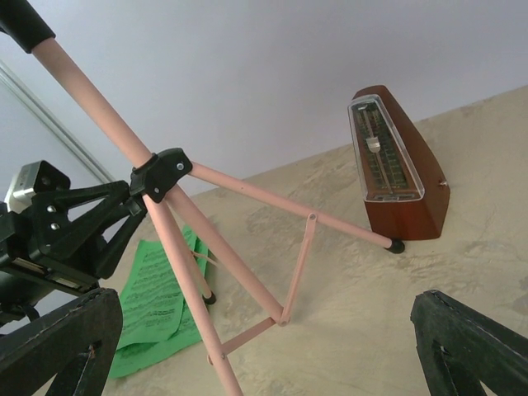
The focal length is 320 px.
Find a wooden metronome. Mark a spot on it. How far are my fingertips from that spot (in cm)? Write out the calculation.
Where the fingertips would meet: pixel (266, 308), depth ≈ 9.6 cm
Wooden metronome: pixel (404, 185), depth ≈ 40.5 cm
Forward = object depth − fingertip depth = 40.5 − 9.6 = 30.9 cm
Right of the fingertips ≈ 17.6 cm
Down from the fingertips ≈ -4.7 cm
Straight-line distance = √(forward² + right² + down²) = √(30.9² + 17.6² + (-4.7)²) = 35.9 cm
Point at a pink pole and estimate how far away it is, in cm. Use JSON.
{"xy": [200, 172], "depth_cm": 29.8}
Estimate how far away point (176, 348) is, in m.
0.508
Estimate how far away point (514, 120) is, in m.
0.506
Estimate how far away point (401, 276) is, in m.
0.404
